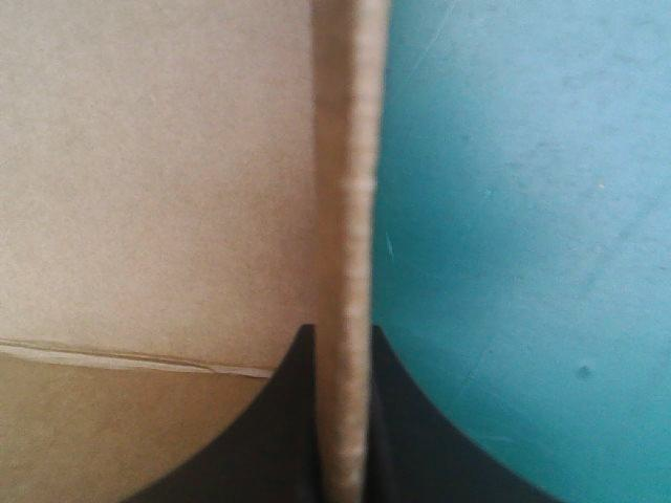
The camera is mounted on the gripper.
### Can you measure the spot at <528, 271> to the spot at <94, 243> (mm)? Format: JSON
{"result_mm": 148}

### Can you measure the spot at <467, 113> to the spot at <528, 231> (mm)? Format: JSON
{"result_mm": 43}

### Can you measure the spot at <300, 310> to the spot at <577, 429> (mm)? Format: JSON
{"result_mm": 104}

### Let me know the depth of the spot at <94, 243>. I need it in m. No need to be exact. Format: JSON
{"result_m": 0.18}

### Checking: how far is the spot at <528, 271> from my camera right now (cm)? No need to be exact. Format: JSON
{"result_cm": 17}

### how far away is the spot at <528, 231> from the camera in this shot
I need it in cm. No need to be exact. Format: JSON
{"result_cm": 17}

